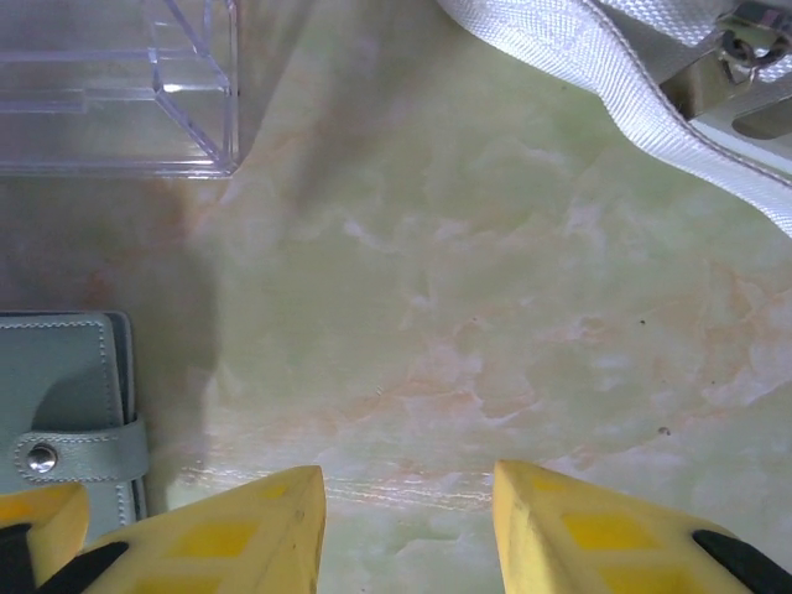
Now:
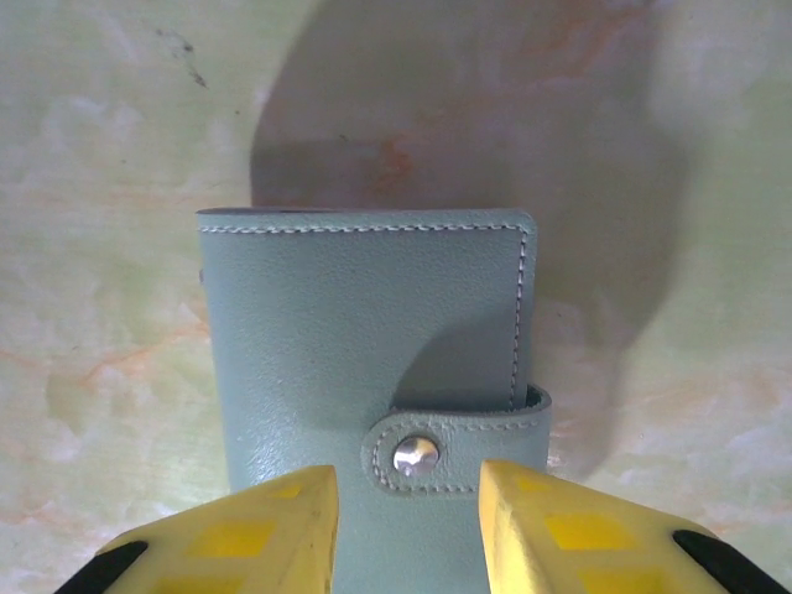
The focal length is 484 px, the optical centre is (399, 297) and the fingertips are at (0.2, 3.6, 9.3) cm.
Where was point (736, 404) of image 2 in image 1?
[314, 431]
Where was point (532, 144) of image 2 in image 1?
[169, 275]
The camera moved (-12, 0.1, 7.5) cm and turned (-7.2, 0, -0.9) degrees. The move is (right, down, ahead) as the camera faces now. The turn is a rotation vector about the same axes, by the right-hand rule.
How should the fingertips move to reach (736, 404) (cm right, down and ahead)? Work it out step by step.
In image 1: (314, 431)
Lens distortion: small
Corrected for the turn = (314, 431) rotated by (7.2, 0, 0.9) degrees = (315, 366)
Disparity in x = 315 - 736 = -421 px
Pixels from centre = 315 - 399 = -84 px
Depth = (focal length * move right - pixels from centre * move ahead) / disparity = (484 * (-12) - (-84) * 7.5) / (-421) = (-5808 - (-630)) / (-421) = -5178 / (-421) = 12.3 cm
Right of the camera = (x - centre x) * depth / focal length = (736 - 399) * 12.3 / 484 = 8.6 cm
Down from the camera = (y - centre y) * depth / focal length = (404 - 297) * 12.3 / 484 = 2.7 cm
From the fingertips = (right, down, depth) - fingertips = (8.6, 2.7, 12.3) - (0.2, 3.6, 9.3) = (8.4, -0.9, 3.0) cm
If I closed now, would that point be between the fingertips? no
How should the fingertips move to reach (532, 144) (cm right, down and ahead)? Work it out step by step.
In image 1: (169, 275)
Lens distortion: small
Corrected for the turn = (169, 275) rotated by (7.2, 0, 0.9) degrees = (167, 210)
Disparity in x = 167 - 532 = -365 px
Pixels from centre = 167 - 399 = -232 px
Depth = (focal length * move right - pixels from centre * move ahead) / disparity = (484 * (-12) - (-232) * 7.5) / (-365) = (-5808 - (-1740)) / (-365) = -4068 / (-365) = 11.1 cm
Right of the camera = (x - centre x) * depth / focal length = (532 - 399) * 11.1 / 484 = 3.1 cm
Down from the camera = (y - centre y) * depth / focal length = (144 - 297) * 11.1 / 484 = -3.5 cm
From the fingertips = (right, down, depth) - fingertips = (3.1, -3.5, 11.1) - (0.2, 3.6, 9.3) = (2.9, -7.1, 1.8) cm
If I closed now, would that point be between the fingertips? no
